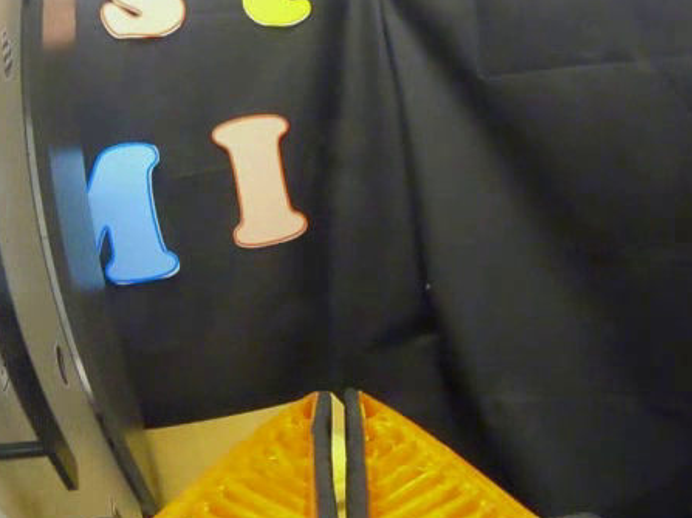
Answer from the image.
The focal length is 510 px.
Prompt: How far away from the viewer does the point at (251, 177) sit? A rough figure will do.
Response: 39 inches

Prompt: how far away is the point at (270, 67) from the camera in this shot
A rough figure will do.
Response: 39 inches

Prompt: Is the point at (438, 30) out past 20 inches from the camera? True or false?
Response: True

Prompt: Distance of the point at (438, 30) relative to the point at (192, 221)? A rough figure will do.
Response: 27 inches

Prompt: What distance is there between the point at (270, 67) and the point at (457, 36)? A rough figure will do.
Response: 16 inches

